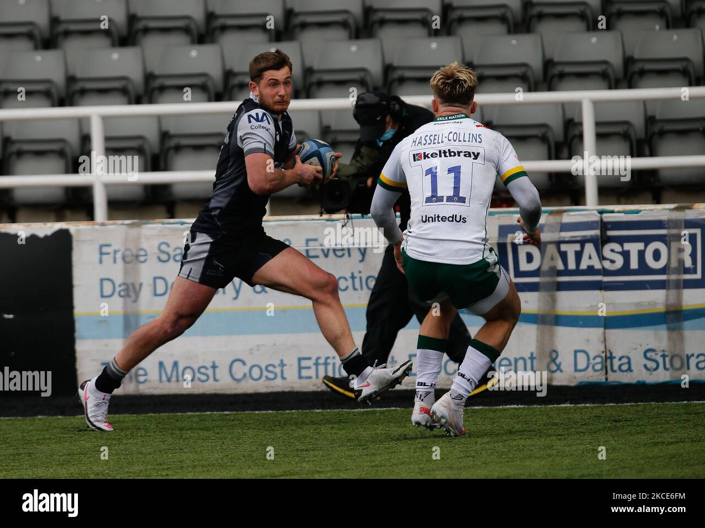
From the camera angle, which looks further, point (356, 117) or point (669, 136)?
point (669, 136)

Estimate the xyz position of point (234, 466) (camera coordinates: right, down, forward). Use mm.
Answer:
(-561, 968, 5106)

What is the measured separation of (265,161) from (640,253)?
3.08m

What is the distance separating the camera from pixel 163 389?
800cm

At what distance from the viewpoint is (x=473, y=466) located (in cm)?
482

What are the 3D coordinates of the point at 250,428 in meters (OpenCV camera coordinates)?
(-0.62, 1.00, 6.49)

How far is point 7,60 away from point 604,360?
6.91 m

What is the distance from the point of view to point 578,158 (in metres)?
7.78

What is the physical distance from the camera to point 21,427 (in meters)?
6.90

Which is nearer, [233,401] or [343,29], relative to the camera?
[233,401]

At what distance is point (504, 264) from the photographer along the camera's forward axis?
778 cm

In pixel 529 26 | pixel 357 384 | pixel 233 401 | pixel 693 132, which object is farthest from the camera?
pixel 529 26

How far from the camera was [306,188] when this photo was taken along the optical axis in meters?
9.13

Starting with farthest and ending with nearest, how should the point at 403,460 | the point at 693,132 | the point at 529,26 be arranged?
the point at 529,26
the point at 693,132
the point at 403,460

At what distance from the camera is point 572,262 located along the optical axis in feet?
25.3

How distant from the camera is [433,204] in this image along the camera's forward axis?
17.8 feet

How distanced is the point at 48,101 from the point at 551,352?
5.65 metres

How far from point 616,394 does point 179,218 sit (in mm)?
3797

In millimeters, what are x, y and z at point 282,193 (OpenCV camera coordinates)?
(-594, -606, 9141)

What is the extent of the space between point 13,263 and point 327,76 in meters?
3.60

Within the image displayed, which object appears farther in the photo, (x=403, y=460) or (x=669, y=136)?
(x=669, y=136)

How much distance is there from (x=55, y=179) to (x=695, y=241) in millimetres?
4728

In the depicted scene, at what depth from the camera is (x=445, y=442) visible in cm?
555
